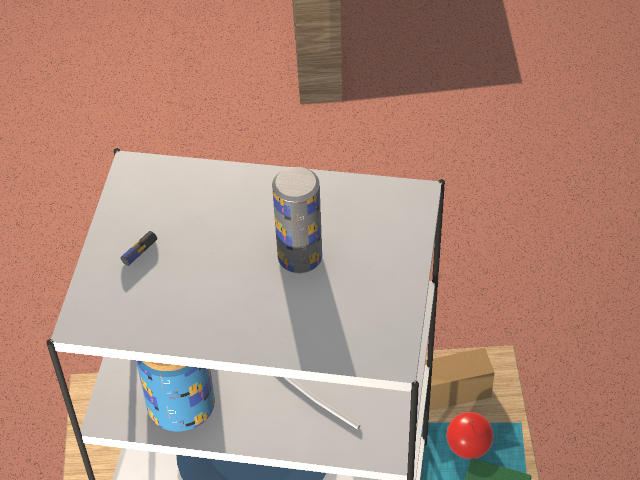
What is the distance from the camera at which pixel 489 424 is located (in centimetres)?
209.0

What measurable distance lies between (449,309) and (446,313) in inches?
0.58

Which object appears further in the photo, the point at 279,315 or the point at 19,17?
the point at 19,17

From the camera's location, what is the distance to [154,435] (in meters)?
1.67

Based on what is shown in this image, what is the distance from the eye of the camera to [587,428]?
10.078 feet

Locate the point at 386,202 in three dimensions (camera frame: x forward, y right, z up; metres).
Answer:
(1.643, 0.082, 0.046)

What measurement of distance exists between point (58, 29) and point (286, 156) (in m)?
0.88

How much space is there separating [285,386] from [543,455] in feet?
4.79

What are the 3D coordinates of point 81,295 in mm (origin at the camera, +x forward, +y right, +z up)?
(1561, -278, -65)

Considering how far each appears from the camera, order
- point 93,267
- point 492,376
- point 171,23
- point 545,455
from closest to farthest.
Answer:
point 93,267, point 492,376, point 545,455, point 171,23

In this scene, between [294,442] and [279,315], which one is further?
[294,442]

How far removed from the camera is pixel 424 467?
2.10 metres

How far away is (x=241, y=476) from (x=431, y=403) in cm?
42.5

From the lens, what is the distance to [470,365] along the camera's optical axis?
214.0 cm

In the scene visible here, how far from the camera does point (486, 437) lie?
81.57 inches

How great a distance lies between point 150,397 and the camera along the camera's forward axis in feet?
5.33

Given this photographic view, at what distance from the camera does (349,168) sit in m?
3.62
